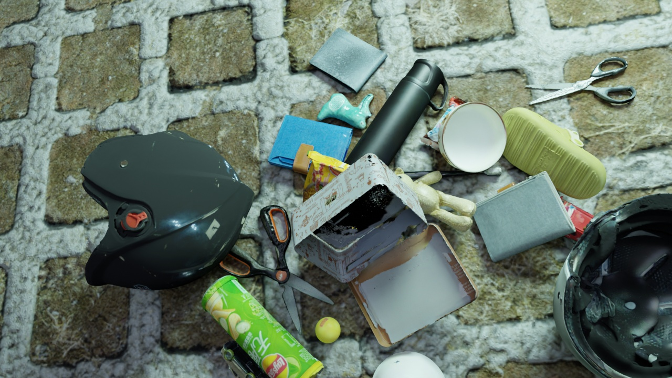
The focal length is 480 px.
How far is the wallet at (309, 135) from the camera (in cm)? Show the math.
Edge pixels: (276, 138), (346, 153)
Actual size parallel to the image plane ≈ 13.0 cm
Size in pixels = √((346 - 276)² + (153 - 138)²) = 72 px
Distance from the camera = focal length · actual size / size in pixels = 480 · 13.0 / 72 = 86.7 cm
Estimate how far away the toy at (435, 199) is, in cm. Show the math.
Edge pixels: (397, 168), (465, 231)
Actual size parallel to the image plane ≈ 15.3 cm
Size in pixels = √((465 - 397)² + (231 - 168)²) = 93 px
Distance from the camera = focal length · actual size / size in pixels = 480 · 15.3 / 93 = 79.0 cm
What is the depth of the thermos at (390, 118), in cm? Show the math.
Edge pixels: (429, 60), (350, 164)
Actual size parallel to the image plane ≈ 22.5 cm
Size in pixels = √((429 - 350)² + (164 - 60)²) = 131 px
Distance from the camera = focal length · actual size / size in pixels = 480 · 22.5 / 131 = 82.4 cm
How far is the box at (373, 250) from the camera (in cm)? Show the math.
Edge pixels: (327, 184), (435, 322)
Actual size parallel to the image plane ≈ 26.8 cm
Size in pixels = √((435 - 327)² + (322 - 184)²) = 175 px
Distance from the camera = focal length · actual size / size in pixels = 480 · 26.8 / 175 = 73.5 cm
